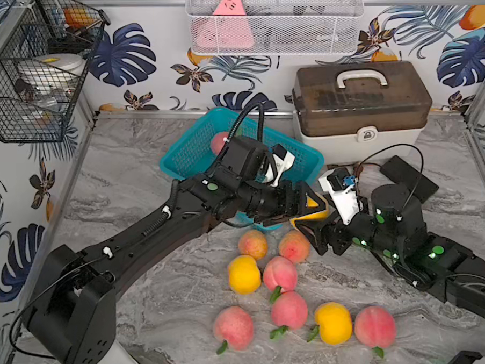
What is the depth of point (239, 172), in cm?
64.0
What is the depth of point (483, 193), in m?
1.064
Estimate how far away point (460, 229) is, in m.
0.993
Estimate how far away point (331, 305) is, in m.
0.817
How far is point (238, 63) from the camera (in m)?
1.140
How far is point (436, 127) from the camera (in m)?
1.213
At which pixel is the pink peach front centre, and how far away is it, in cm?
(289, 309), 80.6 cm
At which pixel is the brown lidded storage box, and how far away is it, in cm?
(362, 112), 96.3 cm
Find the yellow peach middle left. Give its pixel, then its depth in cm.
(245, 276), 85.8 cm
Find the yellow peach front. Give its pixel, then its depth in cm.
(334, 321), 80.2 cm
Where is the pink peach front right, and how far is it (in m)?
(376, 328), 0.780 m
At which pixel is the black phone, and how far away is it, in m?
(397, 169), 1.090 m
